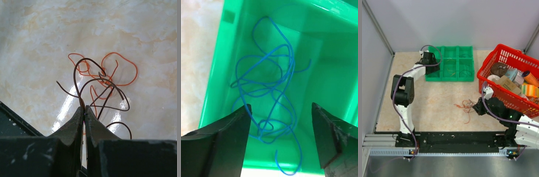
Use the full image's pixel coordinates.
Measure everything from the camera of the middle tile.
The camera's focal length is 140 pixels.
depth of point (256, 26)
Give it in cm. About 16.2 cm.
Tell me how far into the scene point (259, 68) sits, measured from the camera. Give it in cm. 17.3 cm or so.
Point (250, 89) nearer to the lens than point (323, 13)? Yes or no? no
How far away from the viewer does point (334, 53) sit? Give it in cm. 15.4 cm or so.
What depth would a depth sensor at the camera report for point (354, 109)? Give it in cm. It's 11.9 cm away.
Where along the depth axis is point (345, 136), counting from the camera? Give it in cm. Point (345, 136) sits about 6.7 cm away.
If you measured straight from point (250, 89) to point (354, 109) with a ruler, what would you get? Give it in cm. Straight line: 11.4 cm.
How far is point (259, 68) located from point (334, 53)? Give it in cm. About 8.7 cm apart.
